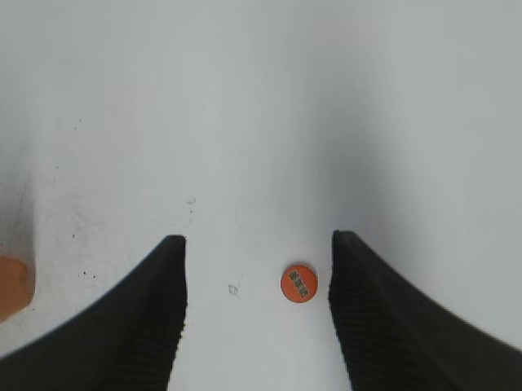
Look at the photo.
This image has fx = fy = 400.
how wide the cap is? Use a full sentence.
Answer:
A gripper closing on the cap needs an opening of about 2.9 cm.
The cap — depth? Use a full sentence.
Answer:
In camera coordinates, the cap has a depth of 31.3 cm.
